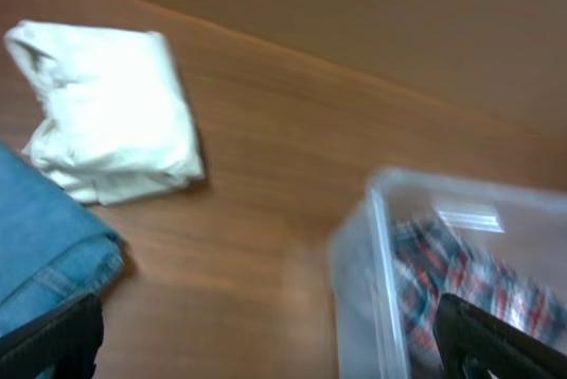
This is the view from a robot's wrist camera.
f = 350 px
<question>Taking the white garment at (111,145) as the fixed target, in which direction, right or left, must the plaid garment at (441,266) travel within the frame? Format: JSON</question>
<answer>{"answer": "left"}</answer>
<question>After the gripper moves 0.15 metres in its pointing direction, are the fingertips beyond the point level with the plaid garment at (441,266)? Format: JSON</question>
<answer>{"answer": false}</answer>
<question>To get the white garment at (111,145) onto the plaid garment at (441,266), is the required image direction down or up? Format: JSON</question>
<answer>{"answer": "down"}</answer>
